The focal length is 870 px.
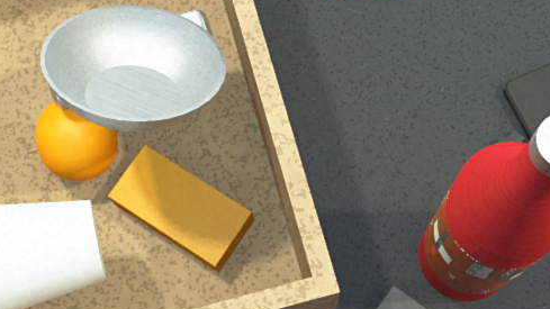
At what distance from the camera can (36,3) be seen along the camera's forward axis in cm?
81.7

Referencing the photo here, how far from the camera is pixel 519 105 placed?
0.759 meters

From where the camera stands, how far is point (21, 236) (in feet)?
2.028

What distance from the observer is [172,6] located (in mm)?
811

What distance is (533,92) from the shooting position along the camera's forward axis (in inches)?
30.00

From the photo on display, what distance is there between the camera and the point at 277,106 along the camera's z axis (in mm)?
598

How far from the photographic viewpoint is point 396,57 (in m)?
0.790

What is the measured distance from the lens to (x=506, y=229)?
52.7 cm

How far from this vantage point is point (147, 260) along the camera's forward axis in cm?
73.9
